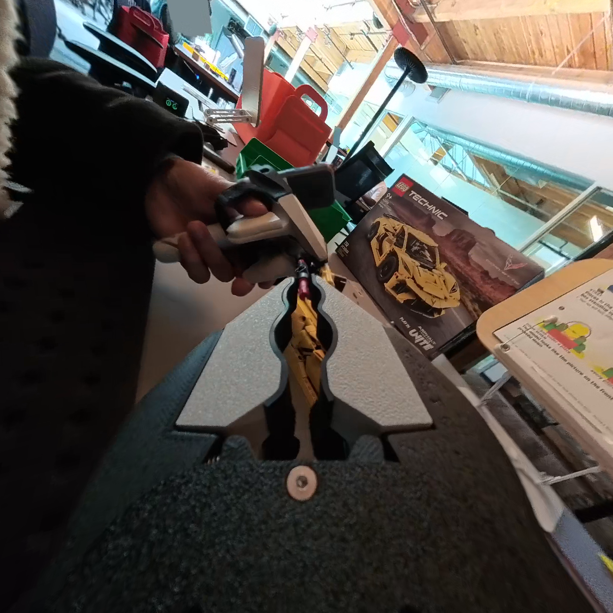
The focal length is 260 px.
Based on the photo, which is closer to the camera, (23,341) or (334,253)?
(23,341)

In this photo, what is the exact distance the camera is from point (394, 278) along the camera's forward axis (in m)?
0.61

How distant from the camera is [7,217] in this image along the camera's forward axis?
186 mm

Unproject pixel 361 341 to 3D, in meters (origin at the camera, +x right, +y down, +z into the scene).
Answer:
(0.019, 0.012, 0.090)

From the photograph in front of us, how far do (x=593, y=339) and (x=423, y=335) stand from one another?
0.24 metres

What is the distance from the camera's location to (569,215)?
124.52 inches

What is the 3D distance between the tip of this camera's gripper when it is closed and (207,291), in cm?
18.0

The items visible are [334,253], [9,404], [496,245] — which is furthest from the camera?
[334,253]

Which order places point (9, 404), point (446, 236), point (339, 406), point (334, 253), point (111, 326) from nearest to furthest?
point (339, 406), point (9, 404), point (111, 326), point (446, 236), point (334, 253)

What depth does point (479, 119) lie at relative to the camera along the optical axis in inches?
164.02

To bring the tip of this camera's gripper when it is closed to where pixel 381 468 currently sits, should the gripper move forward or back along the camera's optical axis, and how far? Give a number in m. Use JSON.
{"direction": "back", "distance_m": 0.100}

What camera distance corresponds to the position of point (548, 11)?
8.604ft

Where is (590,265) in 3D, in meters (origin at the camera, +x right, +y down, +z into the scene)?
(0.465, -0.067, 0.421)

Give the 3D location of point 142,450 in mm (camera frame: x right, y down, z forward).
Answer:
(-37, 33, 59)

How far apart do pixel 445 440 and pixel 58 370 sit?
0.608ft

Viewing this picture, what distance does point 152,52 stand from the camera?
2243 millimetres

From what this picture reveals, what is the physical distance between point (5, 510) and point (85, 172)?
24.2cm

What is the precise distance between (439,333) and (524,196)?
486.4 cm

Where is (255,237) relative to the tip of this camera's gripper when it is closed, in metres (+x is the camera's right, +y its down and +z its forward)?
(-0.035, -0.034, 0.029)

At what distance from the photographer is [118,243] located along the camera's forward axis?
0.23 meters

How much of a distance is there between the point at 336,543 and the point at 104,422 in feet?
0.49

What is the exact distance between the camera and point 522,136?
3.62m

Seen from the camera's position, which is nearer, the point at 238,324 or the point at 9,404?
the point at 238,324

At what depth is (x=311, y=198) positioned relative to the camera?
0.29 m

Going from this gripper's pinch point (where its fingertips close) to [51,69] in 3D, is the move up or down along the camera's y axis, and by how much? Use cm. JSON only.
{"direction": "up", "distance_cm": 17.8}

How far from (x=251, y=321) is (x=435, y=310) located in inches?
21.03
